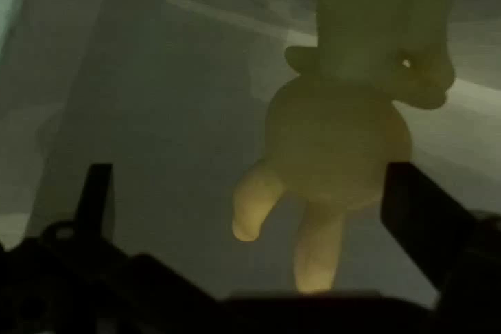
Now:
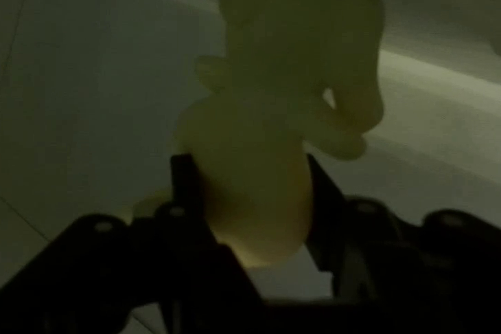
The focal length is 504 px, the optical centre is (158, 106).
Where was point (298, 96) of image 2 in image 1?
[376, 63]
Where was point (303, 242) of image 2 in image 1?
[376, 184]
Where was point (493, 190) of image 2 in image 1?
out of view
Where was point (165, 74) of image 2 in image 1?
[194, 83]
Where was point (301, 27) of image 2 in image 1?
[381, 7]
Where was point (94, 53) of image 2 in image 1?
[124, 64]
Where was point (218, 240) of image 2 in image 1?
on the gripper
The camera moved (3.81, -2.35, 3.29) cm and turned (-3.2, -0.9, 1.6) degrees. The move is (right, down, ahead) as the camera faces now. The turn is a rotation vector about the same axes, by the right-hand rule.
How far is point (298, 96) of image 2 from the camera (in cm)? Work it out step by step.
Same point in image 1: (376, 63)
Lens distortion: small
Corrected for the turn = (376, 63) rotated by (3.2, 0.9, -1.6) degrees = (385, 28)
Shift in x = 385 - 298 = 87 px
Pixels from centre = 385 - 158 = 227 px
Depth = (focal length * move right - pixels from centre * move ahead) / shift = (504 * 3.81 - 227 * 3.29) / 87 = (1920.24 - 746.83) / 87 = 1173.41 / 87 = 13.5 cm
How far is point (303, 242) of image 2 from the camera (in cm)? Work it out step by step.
Same point in image 1: (376, 184)
Lens distortion: small
Corrected for the turn = (376, 184) rotated by (3.2, 0.9, -1.6) degrees = (386, 150)
Shift in y = 150 - 242 = -92 px
Pixels from centre = 150 - 106 = 44 px
Depth = (focal length * move down - pixels from centre * move ahead) / shift = (504 * (-2.35) - 44 * 3.29) / (-92) = (-1184.4 - 144.76) / (-92) = -1329.16 / (-92) = 14.4 cm
